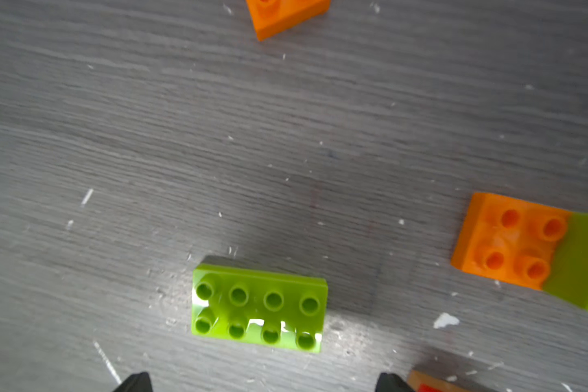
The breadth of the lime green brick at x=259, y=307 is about 0.031 meters.
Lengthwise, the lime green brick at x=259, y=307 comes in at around 0.059 meters.
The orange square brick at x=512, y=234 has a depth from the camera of 0.107 meters.
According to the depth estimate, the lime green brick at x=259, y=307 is 0.118 meters from the camera.
